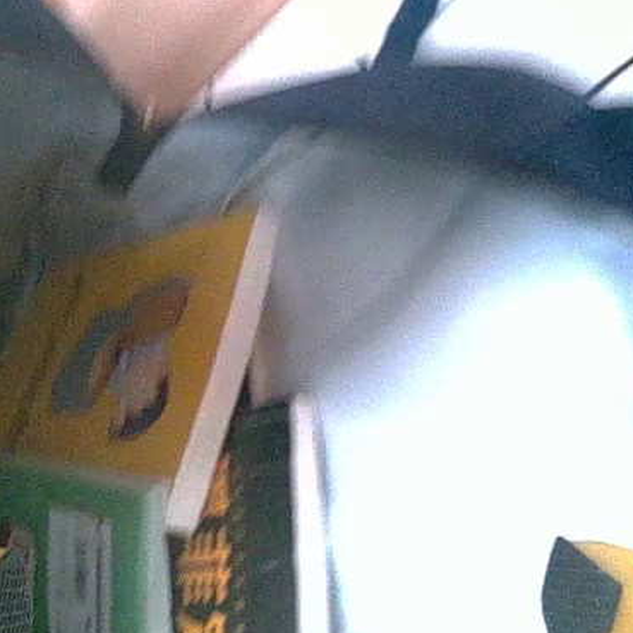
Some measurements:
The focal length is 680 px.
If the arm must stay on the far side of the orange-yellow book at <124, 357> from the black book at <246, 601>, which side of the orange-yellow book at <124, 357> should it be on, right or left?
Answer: left
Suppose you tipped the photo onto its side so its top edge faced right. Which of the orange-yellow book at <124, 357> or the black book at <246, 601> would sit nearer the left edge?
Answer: the black book
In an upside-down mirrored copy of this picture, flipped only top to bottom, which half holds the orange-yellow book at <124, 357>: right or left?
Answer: left
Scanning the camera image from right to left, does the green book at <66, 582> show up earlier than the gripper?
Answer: no
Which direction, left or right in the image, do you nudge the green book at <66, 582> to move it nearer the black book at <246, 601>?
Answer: right
